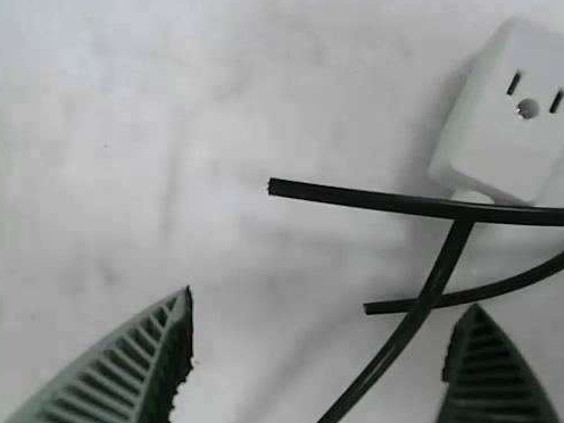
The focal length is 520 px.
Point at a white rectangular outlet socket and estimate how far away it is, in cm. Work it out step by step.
Pixel: (519, 107)
Endpoints: (479, 191), (554, 33)
Size in the image = √((554 - 479)² + (191 - 33)²) = 175 px
True size ≈ 4.1 cm
Distance = focal length × true size / size in the image = 520 × 4.1 / 175 = 12.2 cm
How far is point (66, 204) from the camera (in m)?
0.156
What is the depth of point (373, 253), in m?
0.146
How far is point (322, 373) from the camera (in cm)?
14.6
